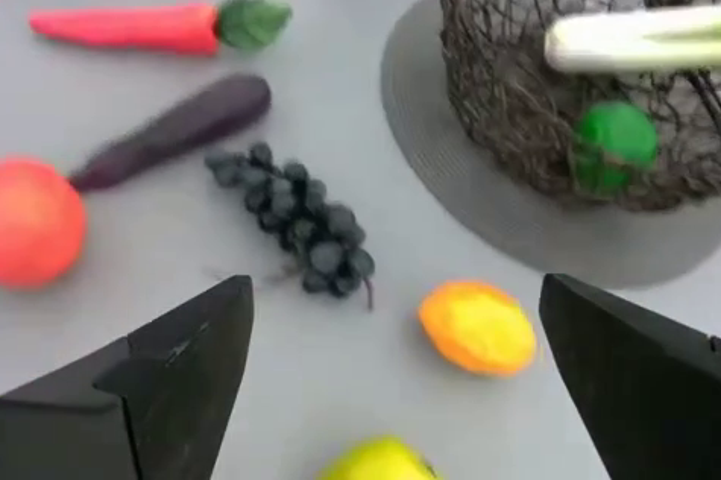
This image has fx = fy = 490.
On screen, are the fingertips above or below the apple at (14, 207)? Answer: Below.
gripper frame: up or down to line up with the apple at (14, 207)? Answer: Down.
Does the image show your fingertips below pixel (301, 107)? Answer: Yes.
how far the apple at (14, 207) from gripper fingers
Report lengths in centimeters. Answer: Roughly 24.2 centimeters.
